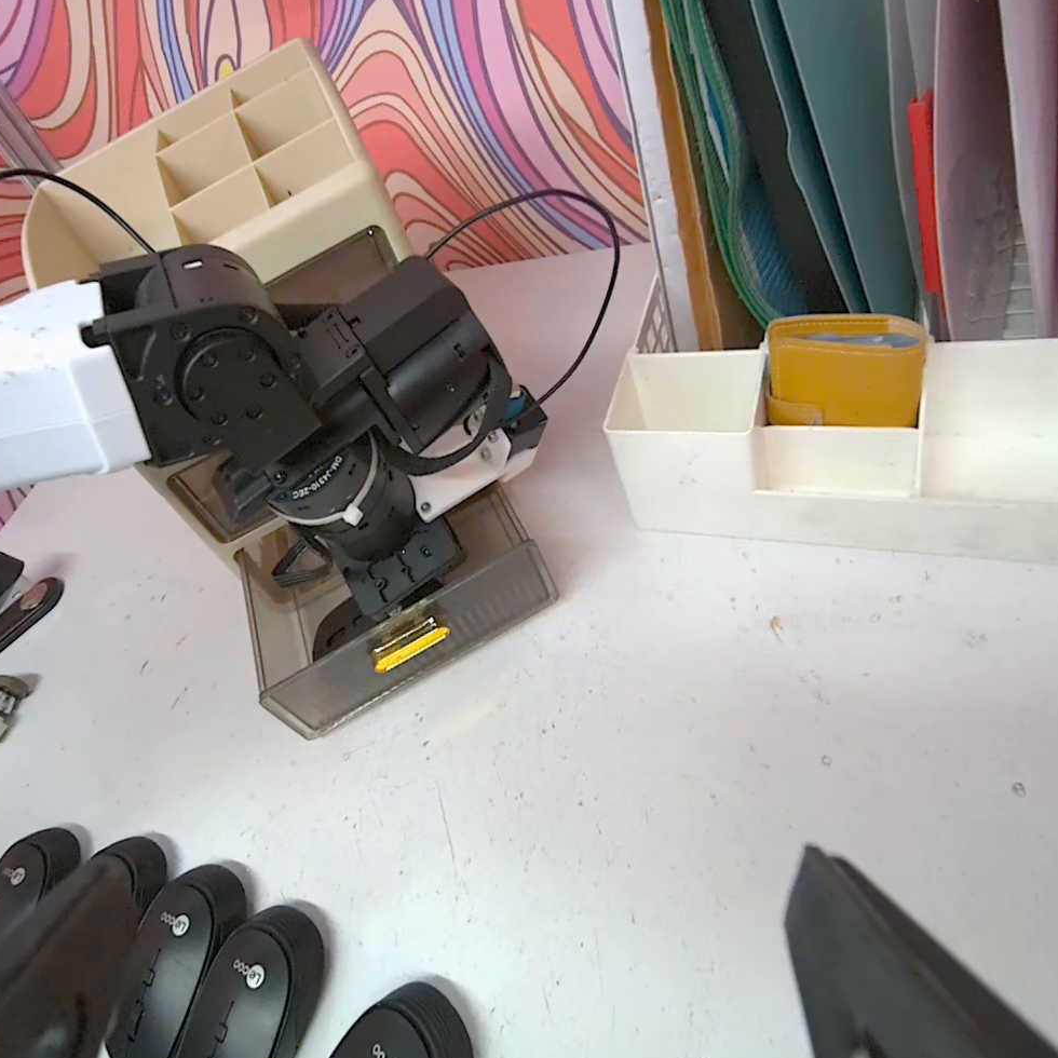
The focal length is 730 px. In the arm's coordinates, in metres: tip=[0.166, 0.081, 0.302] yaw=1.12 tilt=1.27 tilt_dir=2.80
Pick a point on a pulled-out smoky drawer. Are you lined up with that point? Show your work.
Pulled-out smoky drawer: at (356, 700)
Spot straight below the gripper: below the image
Gap right in the image ~ -0.175 m
Gap up in the image ~ 0.206 m
Image right, in the arm's axes = (cos(yaw), sin(yaw)) = (cos(1.12), sin(1.12)) = (0.436, 0.900)
Image up, in the arm's axes = (-sin(yaw), cos(yaw)) = (-0.900, 0.436)
Move = gap right * image right + gap up * image up = -0.175 * (0.436, 0.900) + 0.206 * (-0.900, 0.436) = (-0.262, -0.068) m
New position = tip + move = (0.166, 0.081) + (-0.262, -0.068) = (-0.096, 0.013) m
Length of the move = sqrt((-0.262)**2 + (-0.068)**2) = 0.271 m
Lined up (within 0.02 m)? 0.271 >= 0.02, so no
